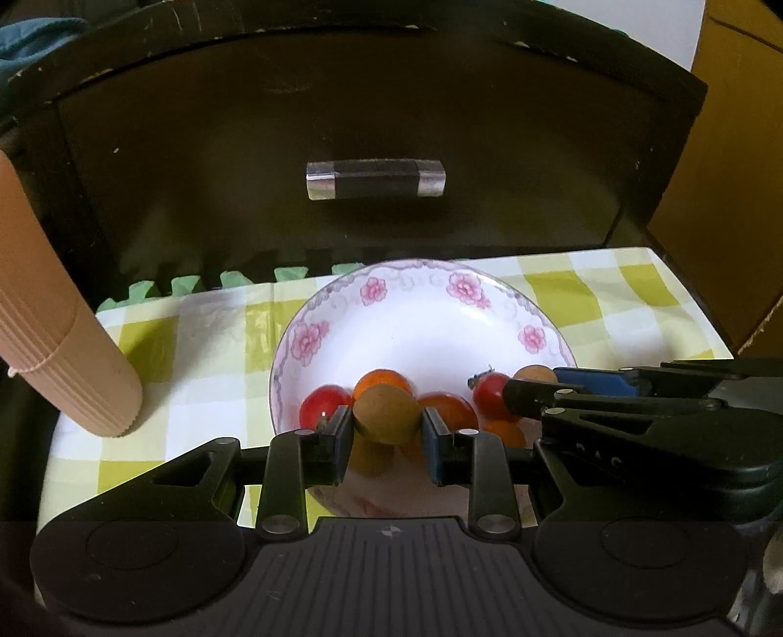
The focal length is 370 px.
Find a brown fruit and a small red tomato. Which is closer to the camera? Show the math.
Brown fruit: at (387, 414), depth ≈ 14.5 cm
Small red tomato: at (322, 403), depth ≈ 18.3 cm
Comparison: 14.5 < 18.3
Closer: brown fruit
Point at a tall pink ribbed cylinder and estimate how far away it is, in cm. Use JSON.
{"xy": [104, 379], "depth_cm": 16.0}
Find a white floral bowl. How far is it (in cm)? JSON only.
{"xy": [439, 324], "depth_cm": 25.3}
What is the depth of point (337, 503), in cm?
16.0
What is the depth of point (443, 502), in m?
0.18
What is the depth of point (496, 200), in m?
0.26
